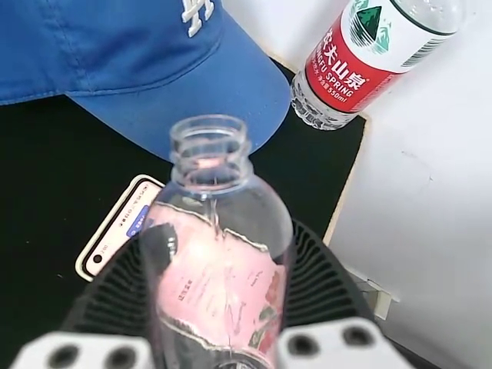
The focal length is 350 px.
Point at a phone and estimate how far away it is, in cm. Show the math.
Position in the image: (119, 231)
Edges: (83, 278), (154, 179)
Apparent span = √((154 − 83)² + (278 − 179)²) = 122 px
Actual span ≈ 7.4 cm
Distance = focal length × actual span ÷ apparent span = 350 × 7.4 ÷ 122 = 21.2 cm
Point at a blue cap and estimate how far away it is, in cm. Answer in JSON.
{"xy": [131, 54], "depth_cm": 20.1}
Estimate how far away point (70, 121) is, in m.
0.233
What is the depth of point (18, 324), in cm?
19.3
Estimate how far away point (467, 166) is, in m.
0.356
